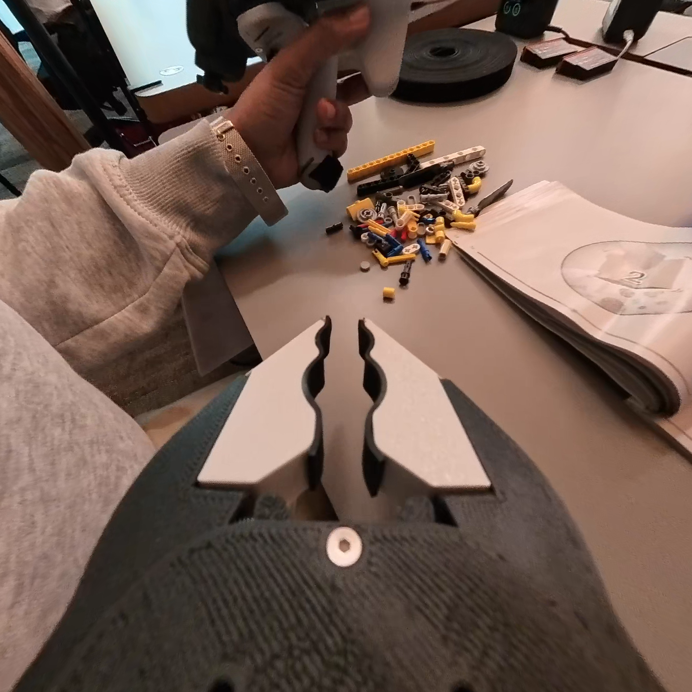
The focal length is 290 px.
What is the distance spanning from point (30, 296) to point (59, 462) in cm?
12.6

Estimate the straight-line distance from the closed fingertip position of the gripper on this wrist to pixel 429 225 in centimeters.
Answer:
15.3

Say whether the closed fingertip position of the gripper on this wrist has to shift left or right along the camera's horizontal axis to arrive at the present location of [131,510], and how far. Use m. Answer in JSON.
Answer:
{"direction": "left", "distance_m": 0.043}

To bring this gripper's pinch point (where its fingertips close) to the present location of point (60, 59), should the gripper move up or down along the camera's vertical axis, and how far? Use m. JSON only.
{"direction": "up", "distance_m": 0.399}

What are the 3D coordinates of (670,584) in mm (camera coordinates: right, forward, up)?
(144, 128, -106)

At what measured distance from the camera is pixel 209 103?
426 millimetres

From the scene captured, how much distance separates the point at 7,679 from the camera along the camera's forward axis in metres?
0.085

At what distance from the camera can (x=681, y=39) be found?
0.391 metres

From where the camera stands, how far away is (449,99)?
0.366 m

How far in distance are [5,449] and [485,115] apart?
0.487 m

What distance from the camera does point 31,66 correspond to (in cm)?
194.4

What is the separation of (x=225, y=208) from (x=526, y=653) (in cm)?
26.3

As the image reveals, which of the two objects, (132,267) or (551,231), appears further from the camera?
(551,231)

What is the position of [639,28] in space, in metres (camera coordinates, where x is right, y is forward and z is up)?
(0.394, 0.390, 0.427)

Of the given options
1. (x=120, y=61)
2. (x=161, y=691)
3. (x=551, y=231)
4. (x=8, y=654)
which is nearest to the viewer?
(x=161, y=691)

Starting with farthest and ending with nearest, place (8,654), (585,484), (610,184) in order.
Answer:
(610,184)
(585,484)
(8,654)

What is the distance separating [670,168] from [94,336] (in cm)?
50.0

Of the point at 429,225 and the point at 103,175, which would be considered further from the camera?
the point at 429,225

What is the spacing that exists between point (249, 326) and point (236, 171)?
111mm

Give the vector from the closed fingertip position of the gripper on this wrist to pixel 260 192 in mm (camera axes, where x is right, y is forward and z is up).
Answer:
(-66, 70, 104)

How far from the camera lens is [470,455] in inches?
2.74

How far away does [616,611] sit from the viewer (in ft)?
0.414

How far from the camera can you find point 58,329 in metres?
0.191

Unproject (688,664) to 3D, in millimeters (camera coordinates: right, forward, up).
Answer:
(137, 116, -128)

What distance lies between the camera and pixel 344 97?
25.4cm

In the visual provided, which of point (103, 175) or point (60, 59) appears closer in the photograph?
point (103, 175)

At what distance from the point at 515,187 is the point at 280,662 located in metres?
0.349
